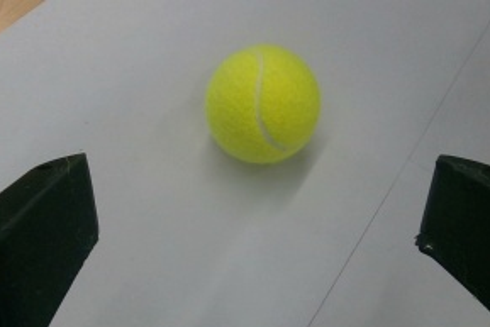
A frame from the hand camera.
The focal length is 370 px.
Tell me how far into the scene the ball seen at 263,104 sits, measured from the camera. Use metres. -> About 0.184 metres
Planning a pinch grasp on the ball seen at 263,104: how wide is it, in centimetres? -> About 6.1 centimetres
